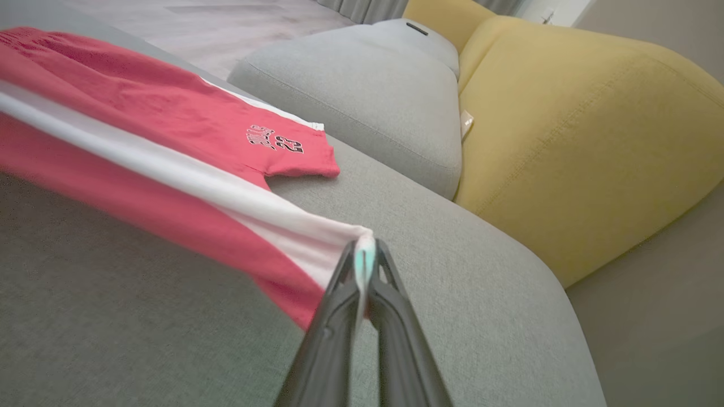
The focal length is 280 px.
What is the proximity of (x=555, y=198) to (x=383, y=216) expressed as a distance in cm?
37.2

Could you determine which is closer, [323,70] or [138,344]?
[138,344]

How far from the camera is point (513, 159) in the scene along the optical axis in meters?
0.51

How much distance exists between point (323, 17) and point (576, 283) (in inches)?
123.94

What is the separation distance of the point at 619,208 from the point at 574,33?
414 millimetres

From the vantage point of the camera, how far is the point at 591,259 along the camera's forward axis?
54.6 centimetres

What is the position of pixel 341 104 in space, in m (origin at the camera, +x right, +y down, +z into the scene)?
(-0.043, -0.253, 0.576)

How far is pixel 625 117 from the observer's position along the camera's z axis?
0.40 metres

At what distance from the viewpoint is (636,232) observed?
0.48 m

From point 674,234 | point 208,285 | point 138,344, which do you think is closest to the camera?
point 138,344

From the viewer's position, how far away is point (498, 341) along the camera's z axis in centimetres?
26.1

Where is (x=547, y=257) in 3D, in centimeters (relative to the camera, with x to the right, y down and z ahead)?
(38.1, 6.5, 56.6)

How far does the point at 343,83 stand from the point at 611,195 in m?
0.56

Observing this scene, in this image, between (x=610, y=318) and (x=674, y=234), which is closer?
(x=674, y=234)

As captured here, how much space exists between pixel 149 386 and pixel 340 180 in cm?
24.4

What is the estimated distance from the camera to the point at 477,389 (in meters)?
0.22

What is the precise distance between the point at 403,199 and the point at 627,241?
18.31 inches

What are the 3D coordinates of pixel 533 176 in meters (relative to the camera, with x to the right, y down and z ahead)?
(0.304, -0.088, 0.490)

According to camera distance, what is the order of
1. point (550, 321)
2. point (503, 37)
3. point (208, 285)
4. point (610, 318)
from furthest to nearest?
point (503, 37) > point (610, 318) > point (550, 321) > point (208, 285)

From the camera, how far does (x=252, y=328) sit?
180 millimetres

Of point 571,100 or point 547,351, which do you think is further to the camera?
point 571,100

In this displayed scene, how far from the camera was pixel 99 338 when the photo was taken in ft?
0.48

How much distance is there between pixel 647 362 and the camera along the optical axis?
16.95 inches
